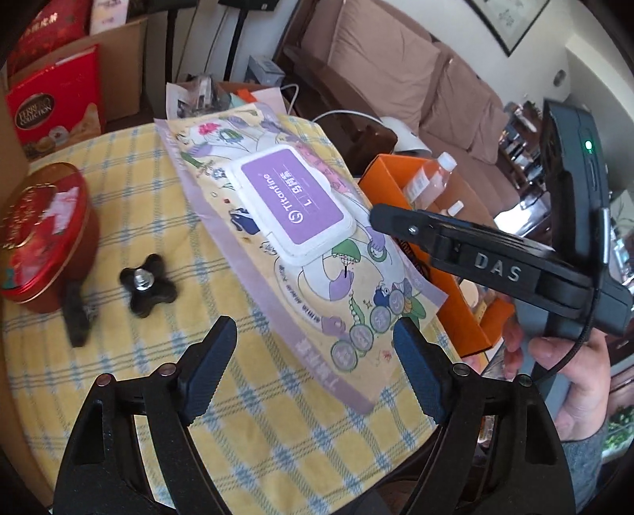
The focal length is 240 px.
Who's farther from the camera here, the spot at pixel (180, 79) or the spot at pixel (283, 195)? -> spot at pixel (180, 79)
Who's farther from the camera here, the spot at pixel (385, 64) or the spot at pixel (318, 270)? -> spot at pixel (385, 64)
Who's farther from the camera here, the spot at pixel (288, 94) or the spot at pixel (169, 312)? -> spot at pixel (288, 94)
How far does the spot at pixel (329, 398) lie from the point of view of this shot, in mm? -> 148
Estimate how far the spot at pixel (169, 312) lies from the spot at pixel (288, 94) in the physical scene. (in mm) -> 730
